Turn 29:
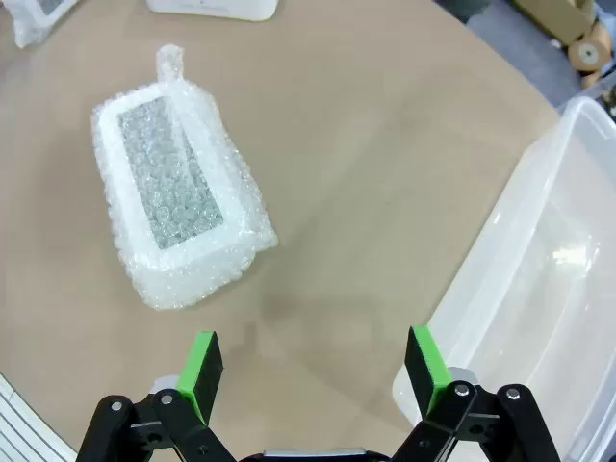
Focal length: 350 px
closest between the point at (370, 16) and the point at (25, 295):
point at (25, 295)
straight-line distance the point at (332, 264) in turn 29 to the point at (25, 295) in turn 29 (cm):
26.5
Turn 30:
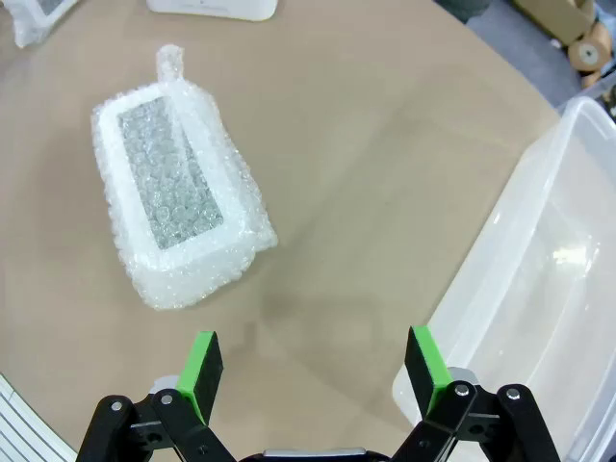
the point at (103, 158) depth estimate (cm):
20.1
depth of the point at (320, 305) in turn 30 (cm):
26.6
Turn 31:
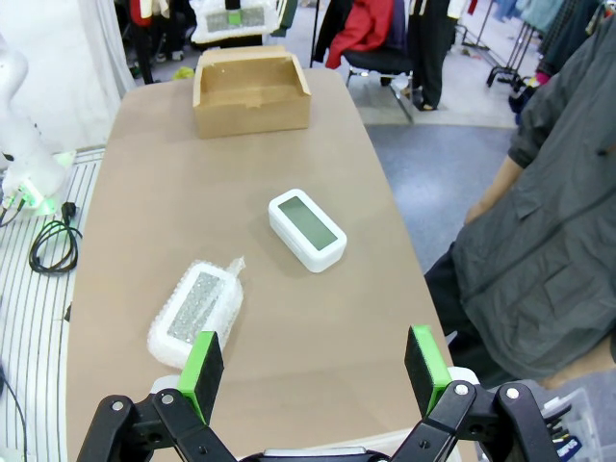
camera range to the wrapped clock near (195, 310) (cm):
44.5
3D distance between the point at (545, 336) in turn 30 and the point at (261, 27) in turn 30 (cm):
41.6
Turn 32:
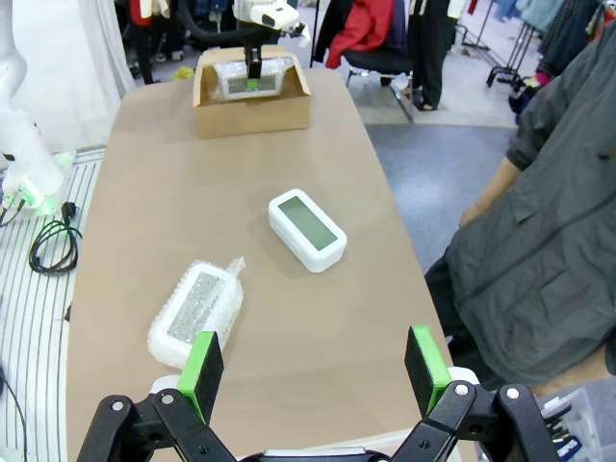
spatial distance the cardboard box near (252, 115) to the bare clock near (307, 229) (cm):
30.0
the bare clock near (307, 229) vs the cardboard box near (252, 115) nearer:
bare clock
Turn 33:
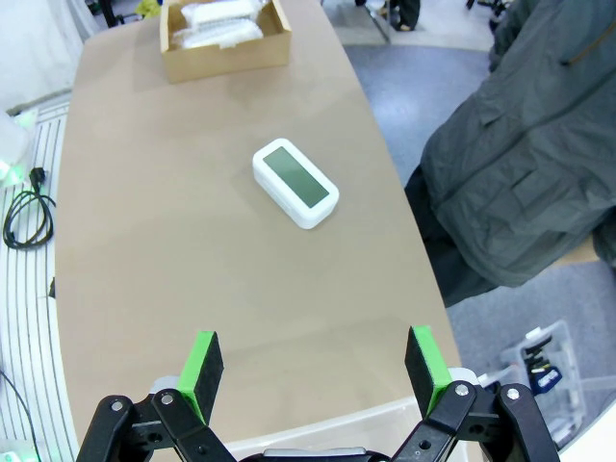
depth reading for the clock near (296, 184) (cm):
50.7
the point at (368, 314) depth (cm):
49.8
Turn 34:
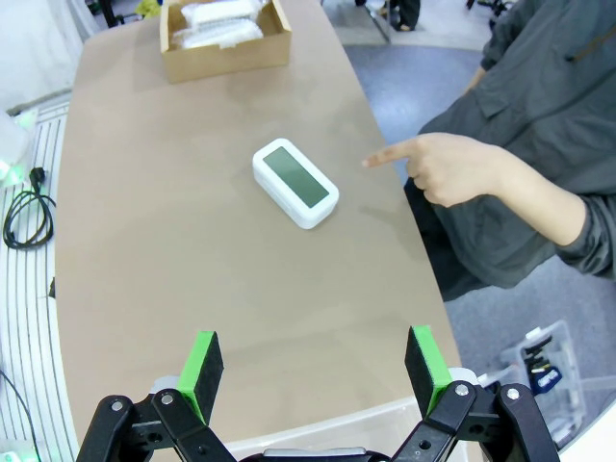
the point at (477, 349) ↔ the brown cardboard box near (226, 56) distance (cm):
148.9
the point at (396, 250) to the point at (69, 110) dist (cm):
68.9
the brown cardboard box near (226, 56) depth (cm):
58.5
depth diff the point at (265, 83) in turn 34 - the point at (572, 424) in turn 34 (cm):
-54.5
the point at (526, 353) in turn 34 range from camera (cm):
134.6
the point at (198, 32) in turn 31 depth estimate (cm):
56.3
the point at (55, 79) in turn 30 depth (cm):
25.5
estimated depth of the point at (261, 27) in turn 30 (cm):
29.3
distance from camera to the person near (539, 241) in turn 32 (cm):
46.2
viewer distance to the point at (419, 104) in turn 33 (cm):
186.5
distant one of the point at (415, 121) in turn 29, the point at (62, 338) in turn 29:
point at (415, 121) in turn 29
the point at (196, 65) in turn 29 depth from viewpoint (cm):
27.8
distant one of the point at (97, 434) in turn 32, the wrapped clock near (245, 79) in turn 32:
wrapped clock near (245, 79) in turn 32
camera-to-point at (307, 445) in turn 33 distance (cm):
42.3
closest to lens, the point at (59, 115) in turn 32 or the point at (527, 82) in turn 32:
point at (59, 115) in turn 32
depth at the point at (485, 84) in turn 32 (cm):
276.7
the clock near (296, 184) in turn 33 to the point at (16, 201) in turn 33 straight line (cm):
67.4
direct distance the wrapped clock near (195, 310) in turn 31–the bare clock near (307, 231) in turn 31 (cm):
20.9
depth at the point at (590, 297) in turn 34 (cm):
156.9
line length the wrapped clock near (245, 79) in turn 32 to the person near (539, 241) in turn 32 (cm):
66.5
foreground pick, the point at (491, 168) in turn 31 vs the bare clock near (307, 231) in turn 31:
bare clock near (307, 231) in turn 31
